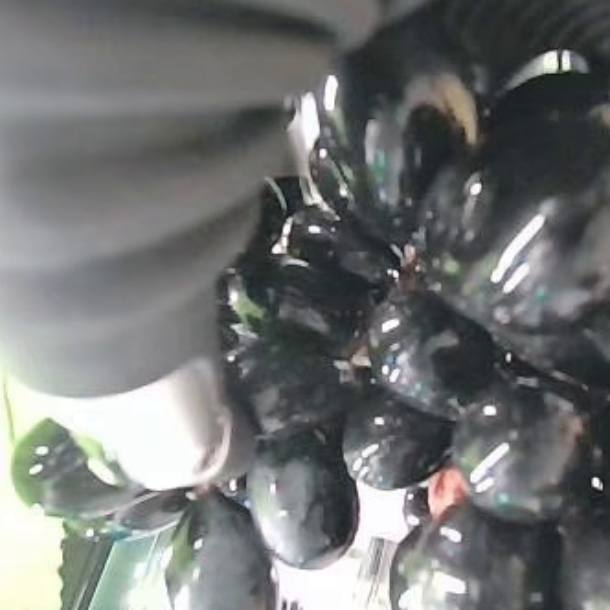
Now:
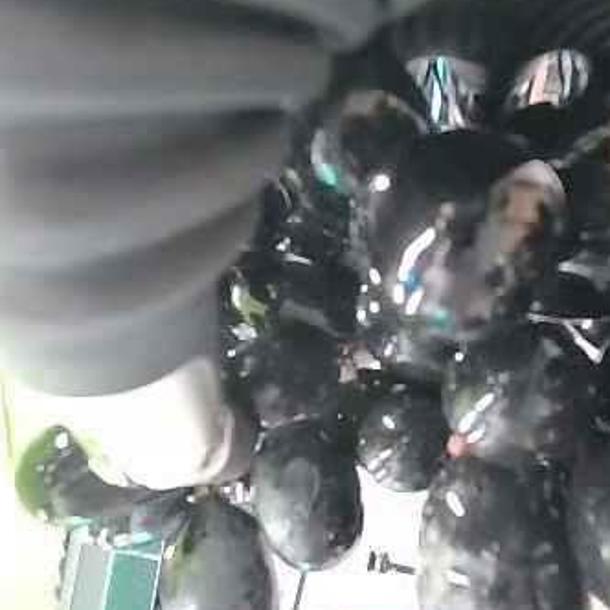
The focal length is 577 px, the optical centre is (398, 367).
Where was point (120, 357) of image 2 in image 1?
on the gripper
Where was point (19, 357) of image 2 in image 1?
on the gripper
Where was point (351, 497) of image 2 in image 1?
on the gripper
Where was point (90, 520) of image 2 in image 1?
on the gripper
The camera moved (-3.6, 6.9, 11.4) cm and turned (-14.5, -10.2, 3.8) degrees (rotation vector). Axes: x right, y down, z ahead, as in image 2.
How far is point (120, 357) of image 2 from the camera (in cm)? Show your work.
Same point in image 1: it moves with the camera, so can't triangulate
Estimated depth ≈ 6.7 cm
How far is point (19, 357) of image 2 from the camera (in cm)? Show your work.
Same point in image 1: it moves with the camera, so can't triangulate
Estimated depth ≈ 6.4 cm
